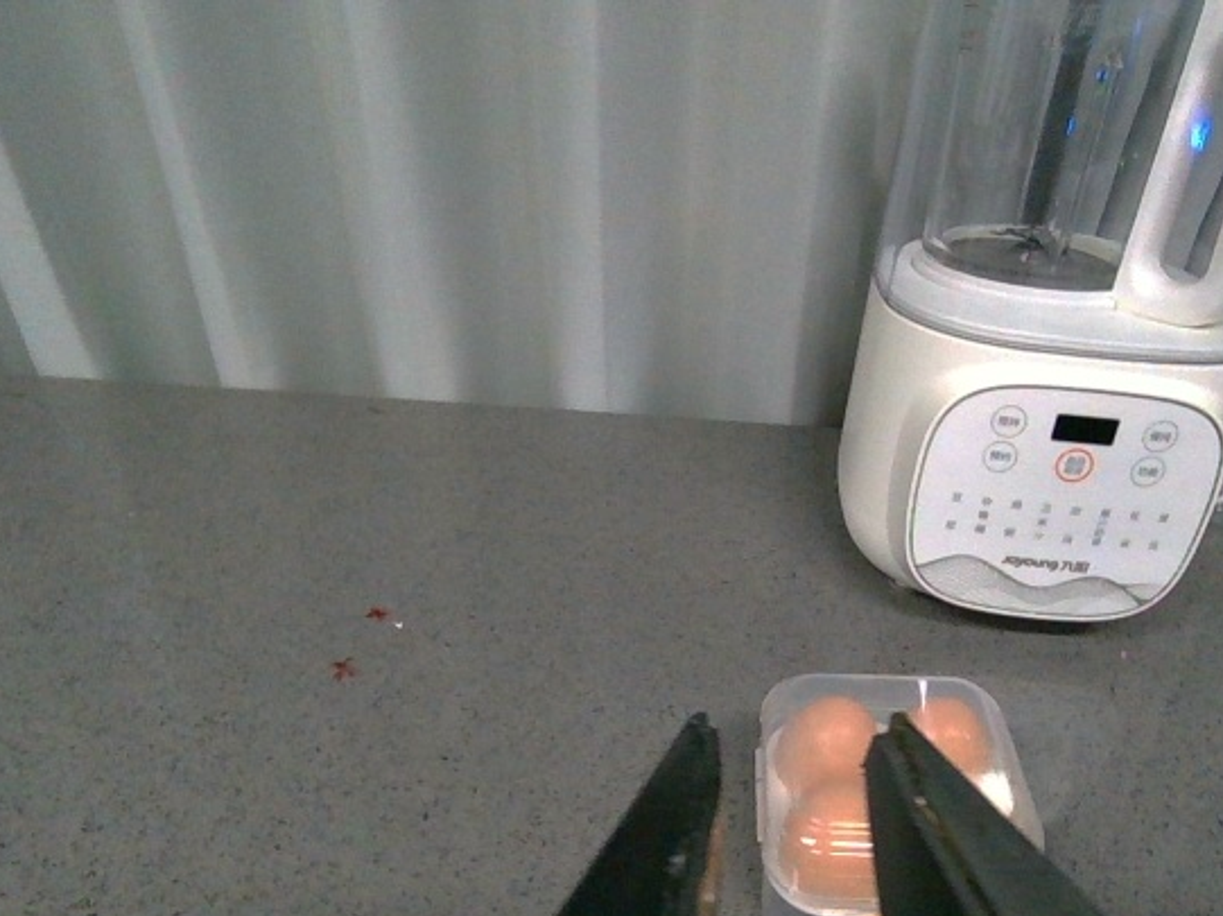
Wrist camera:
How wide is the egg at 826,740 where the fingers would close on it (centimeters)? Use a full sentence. The egg at 826,740 is roughly 3.0 cm across.
